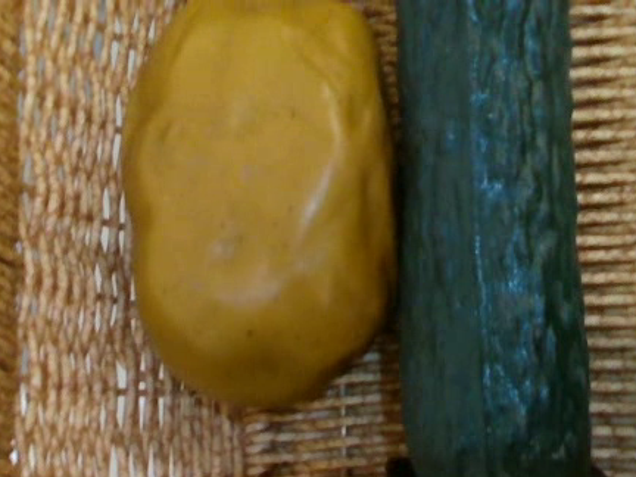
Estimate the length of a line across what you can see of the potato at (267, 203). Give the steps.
Actual span ~ 5.3 cm
Opposite edges: (128, 209), (392, 198)
Apparent span = sqrt((392 - 128)**2 + (209 - 198)**2) = 264 px
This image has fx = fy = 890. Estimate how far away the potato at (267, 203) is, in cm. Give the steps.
Distance from the camera = focal length * actual span / apparent span = 890 * 5.3 / 264 = 17.9 cm
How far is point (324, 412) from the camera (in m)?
0.220
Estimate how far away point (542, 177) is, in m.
0.155
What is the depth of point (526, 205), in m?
0.154
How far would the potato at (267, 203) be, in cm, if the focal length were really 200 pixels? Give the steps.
Distance from the camera = focal length * actual span / apparent span = 200 * 5.3 / 264 = 4.0 cm
